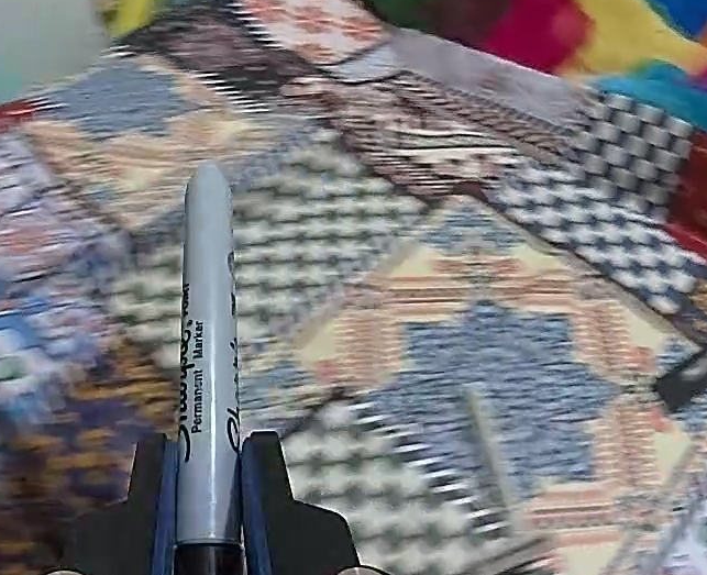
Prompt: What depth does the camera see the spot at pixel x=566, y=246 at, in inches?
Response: 17.3

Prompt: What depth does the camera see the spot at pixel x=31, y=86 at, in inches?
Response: 44.9

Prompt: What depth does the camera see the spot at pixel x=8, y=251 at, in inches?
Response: 15.1

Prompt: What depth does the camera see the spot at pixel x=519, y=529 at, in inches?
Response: 12.5

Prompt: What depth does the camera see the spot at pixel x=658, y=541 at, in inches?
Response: 12.2

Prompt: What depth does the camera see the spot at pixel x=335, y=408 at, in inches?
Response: 14.3

